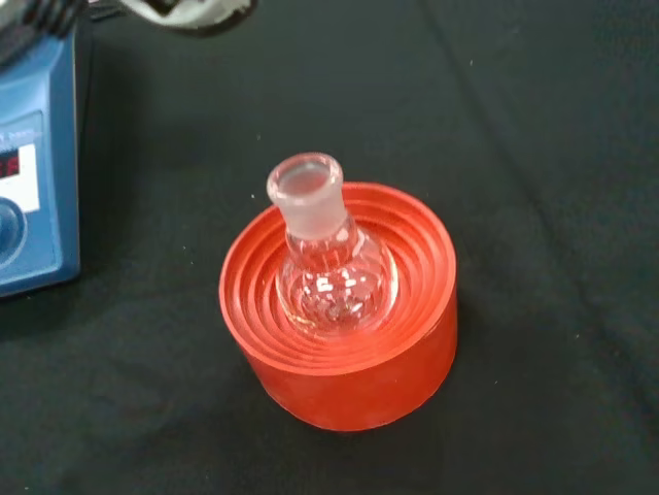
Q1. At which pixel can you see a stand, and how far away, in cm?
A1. (346, 367), 22 centimeters

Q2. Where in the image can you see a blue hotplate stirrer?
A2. (26, 205)

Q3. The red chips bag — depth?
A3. The camera can't see the red chips bag from here.

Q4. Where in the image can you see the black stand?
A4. The camera can't see the black stand from here.

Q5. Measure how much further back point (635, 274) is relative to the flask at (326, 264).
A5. about 4 centimeters

